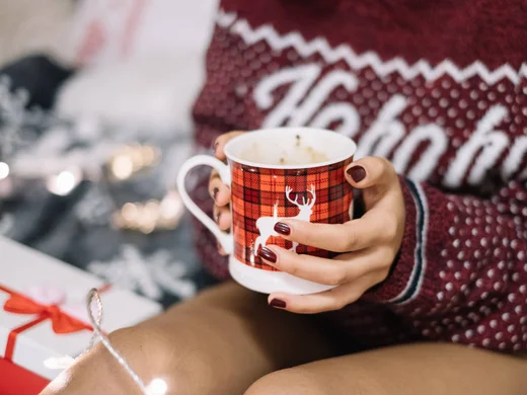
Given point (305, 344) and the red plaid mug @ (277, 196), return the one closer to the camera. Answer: the red plaid mug @ (277, 196)
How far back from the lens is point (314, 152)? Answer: 63.3 centimetres
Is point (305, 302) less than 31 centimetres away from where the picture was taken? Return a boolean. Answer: false
